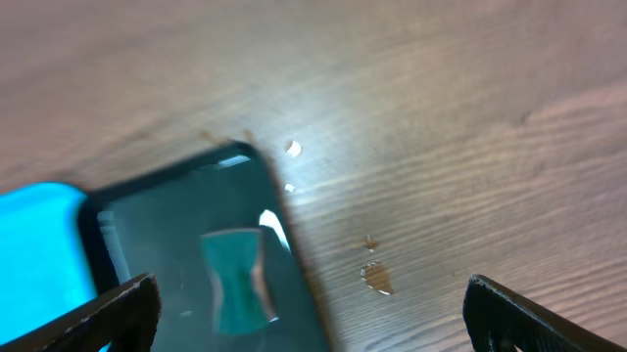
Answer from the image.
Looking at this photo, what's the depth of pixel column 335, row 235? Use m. 0.320 m.
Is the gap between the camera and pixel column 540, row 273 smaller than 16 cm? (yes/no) No.
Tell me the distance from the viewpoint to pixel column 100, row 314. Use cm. 6.9 cm.
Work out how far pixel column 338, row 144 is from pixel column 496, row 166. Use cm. 16.0 cm.
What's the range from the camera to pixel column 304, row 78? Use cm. 33.1 cm.
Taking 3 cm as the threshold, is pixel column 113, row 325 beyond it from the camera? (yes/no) Yes.
